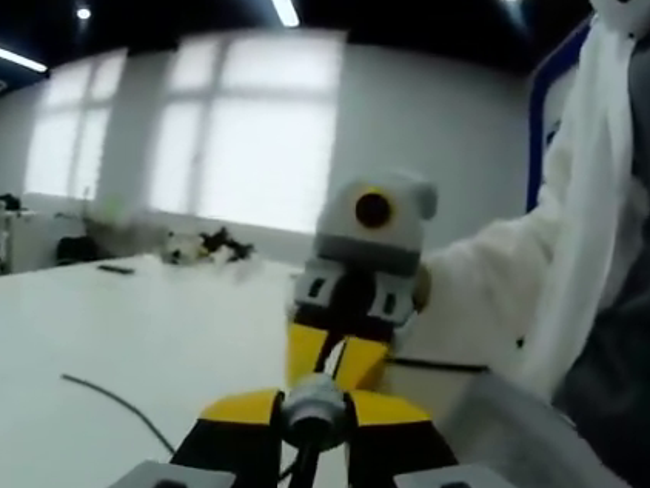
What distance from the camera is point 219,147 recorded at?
95.01 inches

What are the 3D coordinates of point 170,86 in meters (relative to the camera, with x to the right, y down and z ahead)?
(-1.353, -1.395, 2.404)

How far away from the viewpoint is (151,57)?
239.2cm

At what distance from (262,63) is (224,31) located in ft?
1.809

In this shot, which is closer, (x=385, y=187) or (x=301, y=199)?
(x=385, y=187)

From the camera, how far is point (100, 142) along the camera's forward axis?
248.4 centimetres

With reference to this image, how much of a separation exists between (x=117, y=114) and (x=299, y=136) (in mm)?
1811

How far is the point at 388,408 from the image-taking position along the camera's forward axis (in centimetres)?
9.1

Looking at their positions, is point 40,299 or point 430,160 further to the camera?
point 430,160

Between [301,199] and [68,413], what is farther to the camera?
[301,199]

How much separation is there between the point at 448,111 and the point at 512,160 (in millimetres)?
627

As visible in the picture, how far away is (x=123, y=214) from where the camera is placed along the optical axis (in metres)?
2.373

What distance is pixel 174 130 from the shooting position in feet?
7.969

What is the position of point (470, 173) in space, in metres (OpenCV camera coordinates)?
(1.097, -0.529, 2.238)

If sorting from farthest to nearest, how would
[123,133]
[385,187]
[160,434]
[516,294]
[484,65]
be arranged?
1. [123,133]
2. [484,65]
3. [160,434]
4. [516,294]
5. [385,187]

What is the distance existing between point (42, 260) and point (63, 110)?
2.470 meters

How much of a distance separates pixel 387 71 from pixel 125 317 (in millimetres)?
2391

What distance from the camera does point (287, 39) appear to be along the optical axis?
230.0 centimetres

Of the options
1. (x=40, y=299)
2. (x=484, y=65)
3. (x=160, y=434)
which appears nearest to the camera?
(x=160, y=434)

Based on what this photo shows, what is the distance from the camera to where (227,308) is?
38.93 inches

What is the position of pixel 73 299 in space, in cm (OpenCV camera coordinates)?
(-73.2, 16.3, 73.3)

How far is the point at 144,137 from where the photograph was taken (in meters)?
2.451

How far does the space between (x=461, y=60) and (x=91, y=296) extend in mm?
2816
